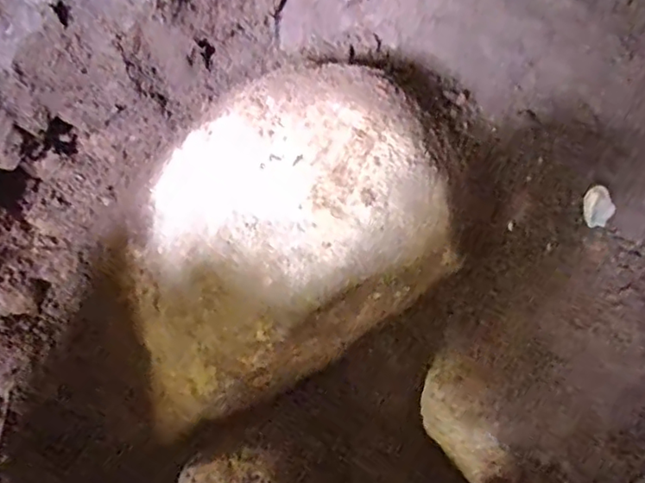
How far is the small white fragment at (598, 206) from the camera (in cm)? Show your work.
Edges: (598, 184), (598, 228)
Real size ≈ 3.5 cm
Size in the image = 228 - 184 = 44 px
Focal length ≈ 570 px
Depth = focal length · real size / size in the image = 570 · 3.5 / 44 = 45.3 cm
